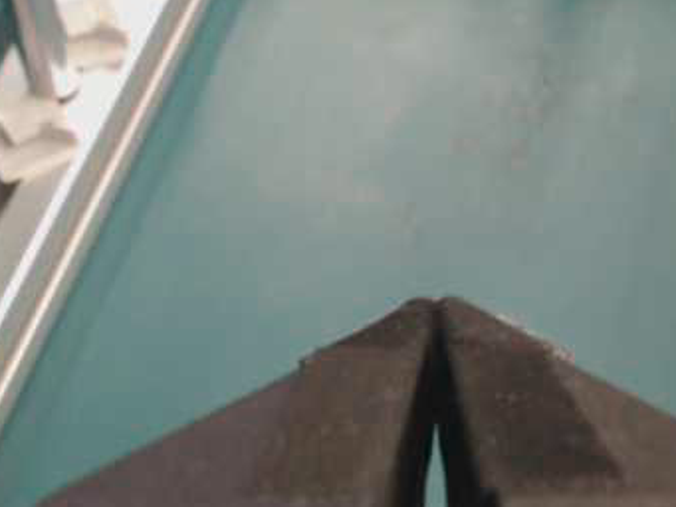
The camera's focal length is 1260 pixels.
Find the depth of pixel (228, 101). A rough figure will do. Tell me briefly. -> It's 34cm away.
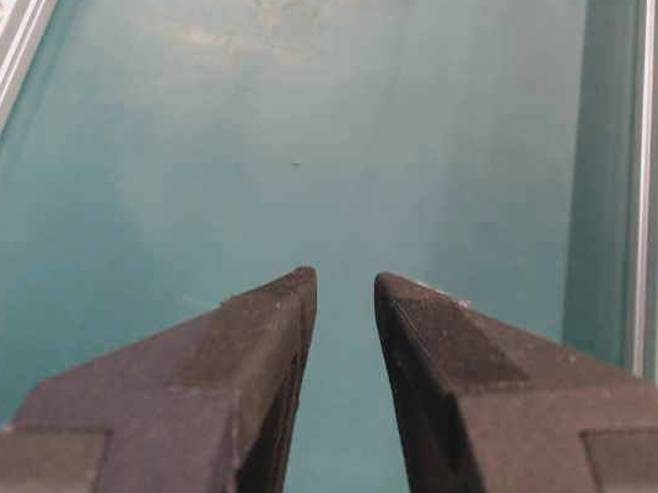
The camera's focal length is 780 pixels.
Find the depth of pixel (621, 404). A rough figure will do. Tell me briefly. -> It's 8cm away.
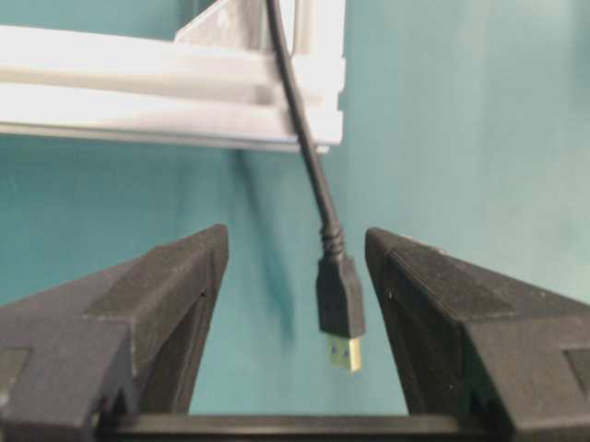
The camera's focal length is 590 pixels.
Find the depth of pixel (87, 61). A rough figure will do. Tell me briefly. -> It's 20cm away.
